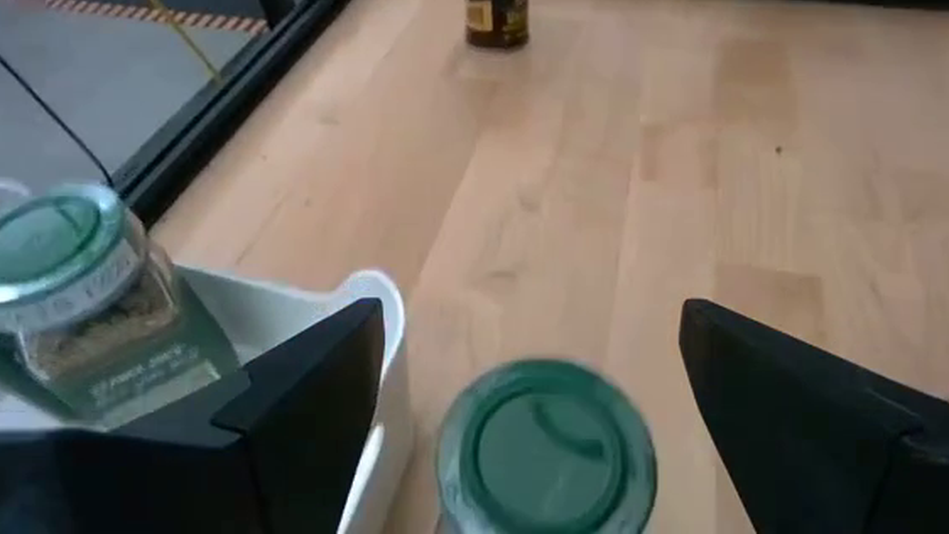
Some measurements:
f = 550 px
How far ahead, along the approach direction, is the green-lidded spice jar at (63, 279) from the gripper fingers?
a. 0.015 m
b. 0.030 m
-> b
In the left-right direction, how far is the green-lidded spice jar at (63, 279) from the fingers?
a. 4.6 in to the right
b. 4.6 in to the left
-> b
